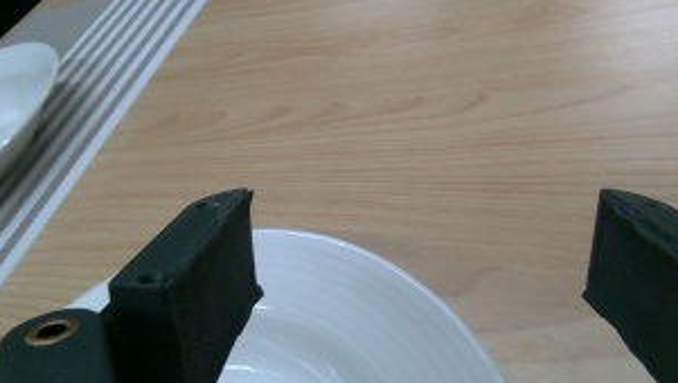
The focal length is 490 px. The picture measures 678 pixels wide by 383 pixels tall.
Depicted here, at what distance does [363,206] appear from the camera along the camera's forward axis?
23.0cm

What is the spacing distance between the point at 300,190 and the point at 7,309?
181mm

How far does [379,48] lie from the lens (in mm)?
301

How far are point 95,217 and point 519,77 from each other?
0.258 m

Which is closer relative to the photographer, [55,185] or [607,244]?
[607,244]

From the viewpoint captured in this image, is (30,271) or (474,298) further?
(30,271)

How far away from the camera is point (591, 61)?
0.227 metres

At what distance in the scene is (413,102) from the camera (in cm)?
25.9

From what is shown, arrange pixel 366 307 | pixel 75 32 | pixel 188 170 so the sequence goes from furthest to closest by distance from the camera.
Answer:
1. pixel 75 32
2. pixel 188 170
3. pixel 366 307

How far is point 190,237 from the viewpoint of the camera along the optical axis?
0.265 ft

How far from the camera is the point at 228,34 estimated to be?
390 millimetres

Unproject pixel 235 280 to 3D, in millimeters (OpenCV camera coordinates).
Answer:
(-18, 16, 90)

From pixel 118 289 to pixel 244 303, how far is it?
29mm

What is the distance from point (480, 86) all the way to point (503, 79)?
0.012m

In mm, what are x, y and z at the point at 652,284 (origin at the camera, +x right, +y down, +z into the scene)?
(51, 15, 75)

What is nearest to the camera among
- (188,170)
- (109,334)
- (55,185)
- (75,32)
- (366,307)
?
(109,334)

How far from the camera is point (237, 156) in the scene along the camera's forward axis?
0.953 feet

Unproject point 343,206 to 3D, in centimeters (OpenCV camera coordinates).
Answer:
(0.3, 0.7, 23.5)

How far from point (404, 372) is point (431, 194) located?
0.327ft

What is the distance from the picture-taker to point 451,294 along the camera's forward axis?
187mm

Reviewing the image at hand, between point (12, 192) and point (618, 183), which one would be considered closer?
point (618, 183)

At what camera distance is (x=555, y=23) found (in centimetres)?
25.2

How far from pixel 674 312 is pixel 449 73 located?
0.210m
